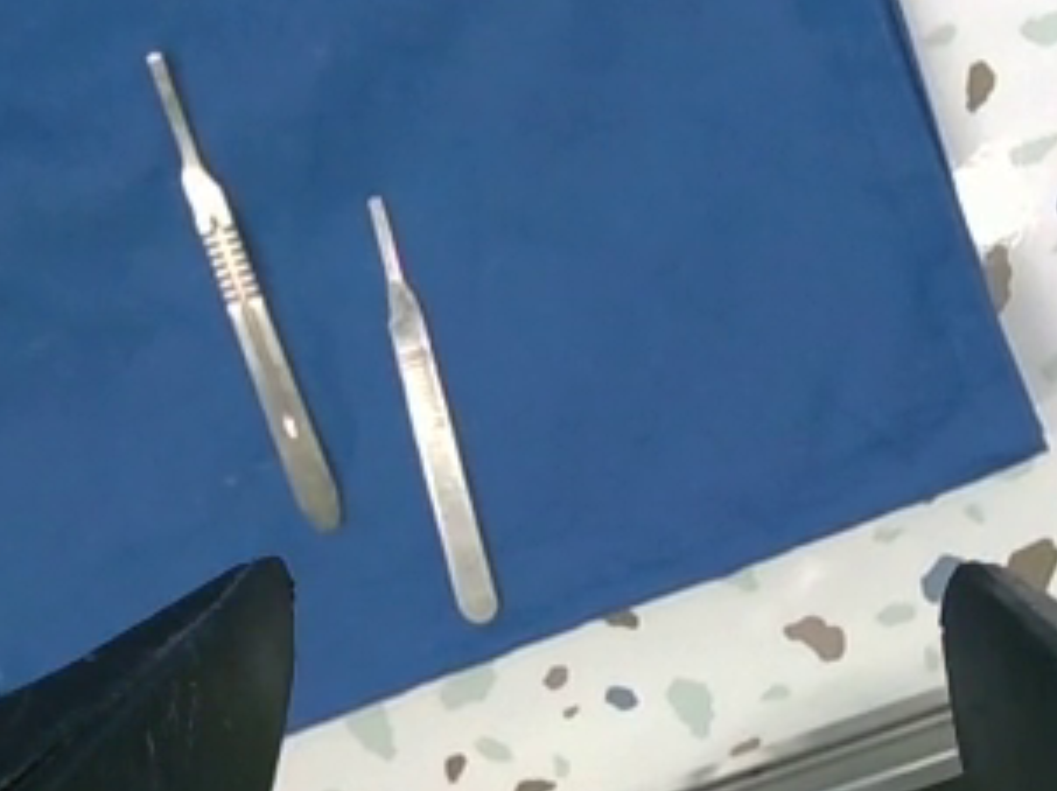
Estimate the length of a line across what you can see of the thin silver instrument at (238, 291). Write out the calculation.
Actual span ≈ 13.5 cm
Endpoints: (150, 58), (329, 529)
Apparent span = sqrt((329 - 150)^2 + (529 - 58)^2) = 504 px
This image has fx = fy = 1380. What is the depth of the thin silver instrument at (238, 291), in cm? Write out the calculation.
Depth = focal length * actual span / apparent span = 1380 * 13.5 / 504 = 37.0 cm
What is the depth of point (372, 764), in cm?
42.3
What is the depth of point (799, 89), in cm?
35.2
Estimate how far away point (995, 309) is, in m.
0.381
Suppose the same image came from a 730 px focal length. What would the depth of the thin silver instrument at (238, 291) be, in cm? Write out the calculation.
Depth = focal length * actual span / apparent span = 730 * 13.5 / 504 = 19.6 cm
